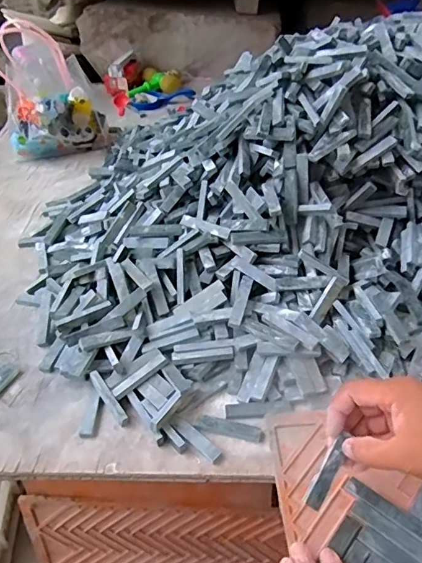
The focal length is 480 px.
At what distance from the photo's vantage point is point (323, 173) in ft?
1.891

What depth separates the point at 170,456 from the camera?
0.433 metres

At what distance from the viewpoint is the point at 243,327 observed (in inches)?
19.54

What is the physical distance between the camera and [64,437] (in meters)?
0.445

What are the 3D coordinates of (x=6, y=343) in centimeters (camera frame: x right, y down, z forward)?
(-22.4, 6.8, 52.2)

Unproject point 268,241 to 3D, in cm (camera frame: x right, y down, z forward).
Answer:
(6.3, -4.4, 53.8)

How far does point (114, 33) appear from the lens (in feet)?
3.286

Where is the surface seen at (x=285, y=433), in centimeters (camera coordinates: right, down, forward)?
(6.8, 13.9, 44.1)

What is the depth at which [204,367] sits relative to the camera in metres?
0.484

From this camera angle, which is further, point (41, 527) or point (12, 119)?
point (12, 119)

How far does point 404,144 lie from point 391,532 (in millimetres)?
402

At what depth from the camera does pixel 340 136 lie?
54.4 centimetres

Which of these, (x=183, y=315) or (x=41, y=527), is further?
(x=41, y=527)

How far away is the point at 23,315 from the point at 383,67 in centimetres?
50.5

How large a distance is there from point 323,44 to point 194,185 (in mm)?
225

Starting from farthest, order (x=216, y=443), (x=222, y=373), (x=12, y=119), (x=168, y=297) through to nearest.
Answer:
(x=12, y=119) → (x=168, y=297) → (x=222, y=373) → (x=216, y=443)

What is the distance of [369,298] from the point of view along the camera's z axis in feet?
1.687

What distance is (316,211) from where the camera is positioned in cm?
54.4

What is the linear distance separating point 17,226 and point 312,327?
457 mm

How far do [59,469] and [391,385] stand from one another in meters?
0.291

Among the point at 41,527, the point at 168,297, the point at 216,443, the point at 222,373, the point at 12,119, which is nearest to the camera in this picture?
the point at 216,443

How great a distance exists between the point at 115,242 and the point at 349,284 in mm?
280
